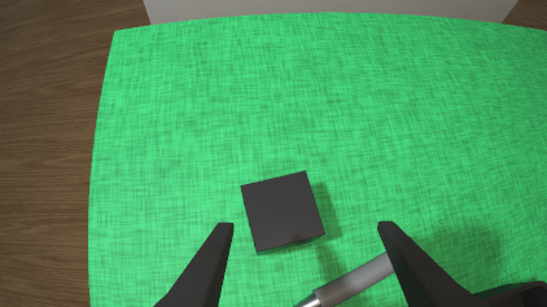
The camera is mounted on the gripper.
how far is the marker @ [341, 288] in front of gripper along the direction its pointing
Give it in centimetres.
5.5 cm.
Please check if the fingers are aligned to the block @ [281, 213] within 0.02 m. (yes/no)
No.
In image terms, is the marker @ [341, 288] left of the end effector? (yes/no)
No.
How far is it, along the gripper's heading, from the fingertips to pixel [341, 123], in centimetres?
15.4 cm.
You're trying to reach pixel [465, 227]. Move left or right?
Right.
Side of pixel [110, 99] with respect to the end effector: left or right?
Left.
